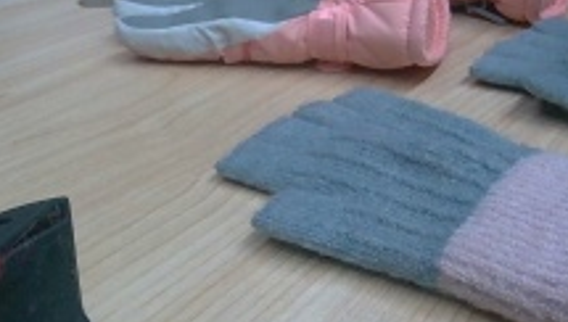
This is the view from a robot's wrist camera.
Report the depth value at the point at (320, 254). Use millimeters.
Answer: Looks like 193 mm.
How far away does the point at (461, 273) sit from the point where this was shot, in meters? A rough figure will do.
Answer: 0.16 m, roughly.
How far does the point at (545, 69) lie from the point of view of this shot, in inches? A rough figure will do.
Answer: About 11 in from the camera.
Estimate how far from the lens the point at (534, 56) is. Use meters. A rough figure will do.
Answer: Close to 0.30 m.
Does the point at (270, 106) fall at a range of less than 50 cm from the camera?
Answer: Yep
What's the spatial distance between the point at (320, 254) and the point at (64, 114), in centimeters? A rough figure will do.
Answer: About 17 cm apart.
